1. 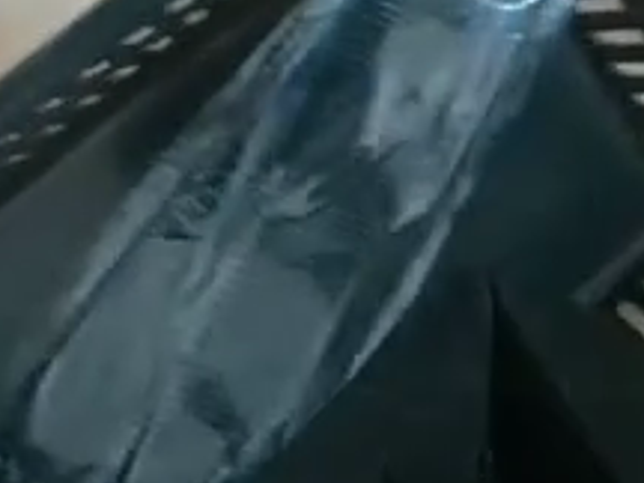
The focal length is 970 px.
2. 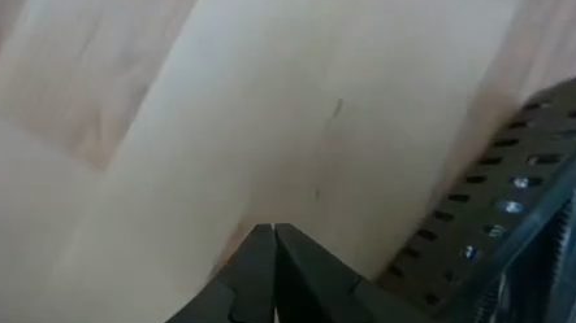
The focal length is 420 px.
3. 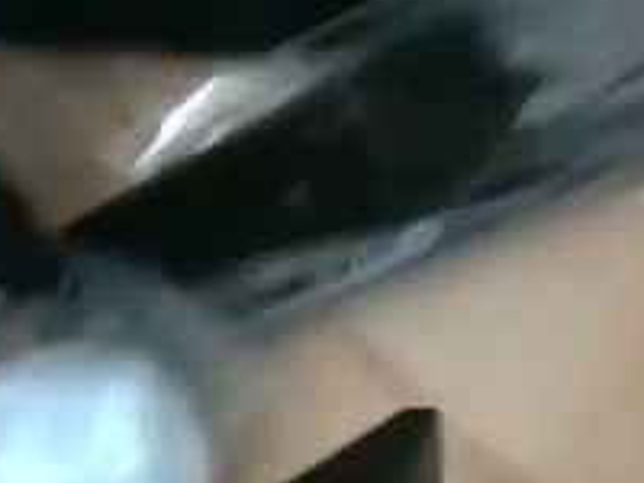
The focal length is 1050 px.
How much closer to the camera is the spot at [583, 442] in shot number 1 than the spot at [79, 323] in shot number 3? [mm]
110 mm
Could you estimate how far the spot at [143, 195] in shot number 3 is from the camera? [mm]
172 mm
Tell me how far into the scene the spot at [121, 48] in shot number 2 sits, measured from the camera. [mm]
121 mm
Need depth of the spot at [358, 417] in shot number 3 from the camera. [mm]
151 mm
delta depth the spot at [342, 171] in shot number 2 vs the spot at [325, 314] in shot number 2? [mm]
72 mm
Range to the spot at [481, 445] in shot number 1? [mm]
67 mm
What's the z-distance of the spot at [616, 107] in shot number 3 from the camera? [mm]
131 mm
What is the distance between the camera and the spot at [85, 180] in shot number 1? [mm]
164 mm
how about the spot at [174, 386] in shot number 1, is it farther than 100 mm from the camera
yes
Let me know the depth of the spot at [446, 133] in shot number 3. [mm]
145 mm
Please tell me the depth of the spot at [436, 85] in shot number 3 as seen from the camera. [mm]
145 mm
